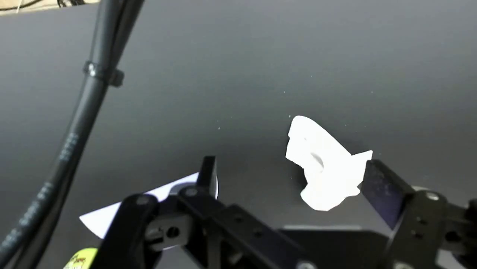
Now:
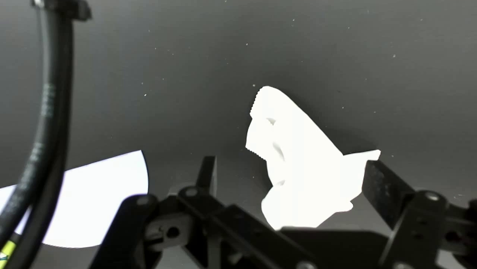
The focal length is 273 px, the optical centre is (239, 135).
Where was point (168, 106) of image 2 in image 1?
[234, 135]
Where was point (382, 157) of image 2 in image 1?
[380, 157]
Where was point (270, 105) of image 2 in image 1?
[303, 128]
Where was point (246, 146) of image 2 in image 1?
[286, 156]
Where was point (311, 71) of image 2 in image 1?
[325, 104]
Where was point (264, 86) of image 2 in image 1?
[296, 116]
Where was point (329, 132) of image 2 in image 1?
[341, 142]
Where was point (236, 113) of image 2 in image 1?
[279, 135]
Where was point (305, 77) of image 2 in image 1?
[322, 108]
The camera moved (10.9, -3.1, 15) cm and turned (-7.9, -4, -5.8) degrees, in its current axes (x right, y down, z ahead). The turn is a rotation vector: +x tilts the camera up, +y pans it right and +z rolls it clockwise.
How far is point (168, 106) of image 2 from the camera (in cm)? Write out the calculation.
Same point in image 1: (234, 135)
Lens distortion: small
Corrected for the turn = (234, 135) rotated by (7.9, 4, 5.8) degrees = (255, 98)
Shift in x = 255 - 168 = 87 px
Pixels from centre = 255 - 239 = 16 px
Depth = (focal length · move right - pixels from centre · move ahead) / shift = (273 · 10.9 - 16 · 15) / 87 = (2975.7 - 240) / 87 = 2735.7 / 87 = 31.4 cm
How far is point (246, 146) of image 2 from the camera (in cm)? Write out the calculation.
Same point in image 1: (286, 156)
Lens distortion: small
Corrected for the turn = (286, 156) rotated by (7.9, 4, 5.8) degrees = (305, 124)
Shift in x = 305 - 246 = 59 px
Pixels from centre = 305 - 239 = 66 px
Depth = (focal length · move right - pixels from centre · move ahead) / shift = (273 · 10.9 - 66 · 15) / 59 = (2975.7 - 990) / 59 = 1985.7 / 59 = 33.7 cm
